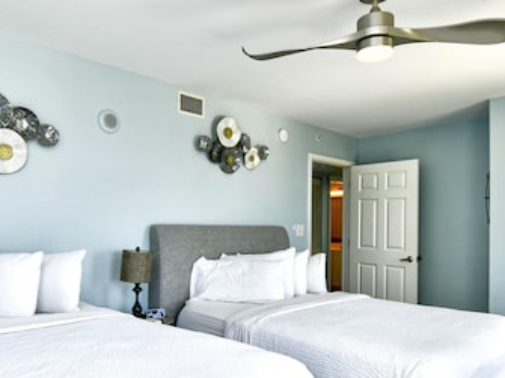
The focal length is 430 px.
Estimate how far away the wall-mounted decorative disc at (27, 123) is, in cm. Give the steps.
Opposite edges: (27, 107), (27, 140)
True size ≈ 22.1 cm
Apparent size = 140 - 107 = 33 px
Distance = focal length * true size / apparent size = 430 * 22.1 / 33 = 288.0 cm
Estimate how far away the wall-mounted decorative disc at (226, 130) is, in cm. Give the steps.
Opposite edges: (228, 116), (228, 148)
True size ≈ 30.3 cm
Apparent size = 148 - 116 = 32 px
Distance = focal length * true size / apparent size = 430 * 30.3 / 32 = 407.2 cm
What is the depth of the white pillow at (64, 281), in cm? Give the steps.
Opposite edges: (65, 251), (57, 313)
True size ≈ 37.2 cm
Apparent size = sqrt((65 - 57)^2 + (313 - 251)^2) = 63 px
Distance = focal length * true size / apparent size = 430 * 37.2 / 63 = 253.9 cm
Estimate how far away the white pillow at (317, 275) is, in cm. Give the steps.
Opposite edges: (316, 253), (317, 294)
True size ≈ 36.0 cm
Apparent size = sqrt((317 - 316)^2 + (294 - 253)^2) = 41 px
Distance = focal length * true size / apparent size = 430 * 36.0 / 41 = 377.6 cm
